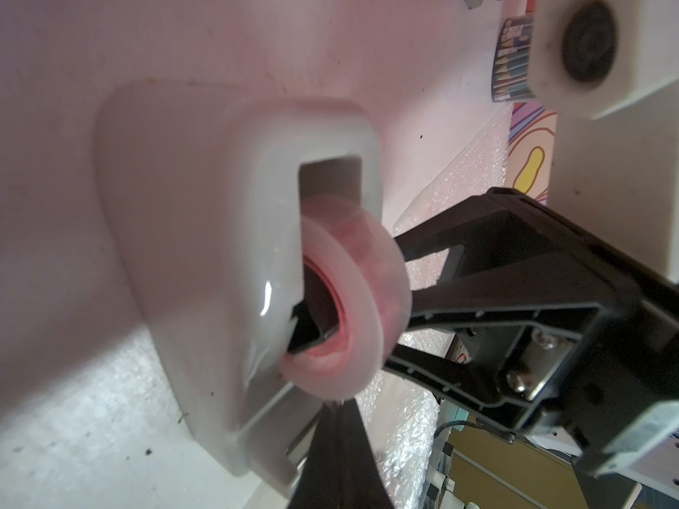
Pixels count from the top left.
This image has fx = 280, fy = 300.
- Distance from camera to the spot at pixel (x=414, y=154) minus distance to the spot at pixel (x=1, y=406): what is it? (in centimeters) Roughly is fine. Reply in plain English.
- The spot at pixel (x=414, y=154) sits 14 centimeters further back.
- How distant is the spot at pixel (x=414, y=154) from the spot at pixel (x=59, y=370)? (in centimeters) Roughly is fine. Reply in plain English.
- roughly 20 centimeters
- Identify whichever of the spot at pixel (x=377, y=49) and the spot at pixel (x=256, y=471) lies farther from the camera. Reply in plain English.
- It's the spot at pixel (x=377, y=49).
- Determine whether the spot at pixel (x=59, y=370) is located at a distance greater than 20 centimeters from the camera. (yes/no)
- No
